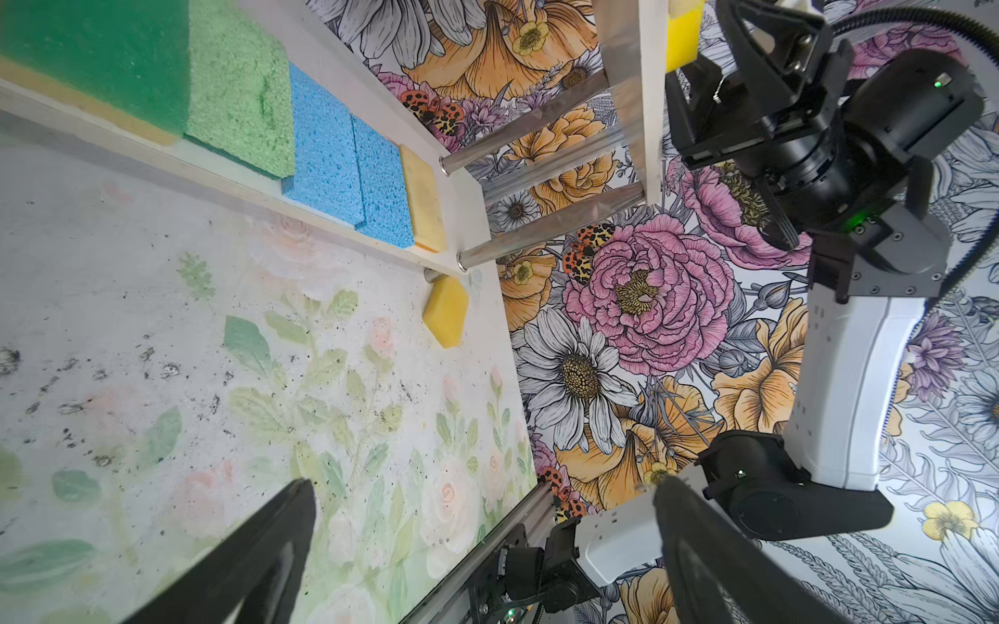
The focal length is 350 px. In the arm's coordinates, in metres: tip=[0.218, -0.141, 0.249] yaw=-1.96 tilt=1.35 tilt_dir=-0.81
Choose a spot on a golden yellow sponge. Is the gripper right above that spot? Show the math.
Golden yellow sponge: pixel (684, 27)
Going straight down, the gripper lands at: (80, 543)
Error right in the picture ≈ 0.037 m
Error up in the picture ≈ 0.234 m
Picture right, in the arm's axes = (cos(yaw), sin(yaw)) = (cos(-1.96), sin(-1.96)) = (-0.379, -0.925)
Picture up, in the arm's axes = (-sin(yaw), cos(yaw)) = (0.925, -0.379)
Move = error right × picture right + error up × picture up = 0.037 × (-0.379, -0.925) + 0.234 × (0.925, -0.379) = (0.202, -0.123) m
Goal = tip + move = (0.218, -0.141) + (0.202, -0.123) = (0.420, -0.264) m
Length of the move = √(0.202² + (-0.123)²) = 0.237 m
Lined up (within 0.02 m)? 0.237 ≥ 0.02, so no
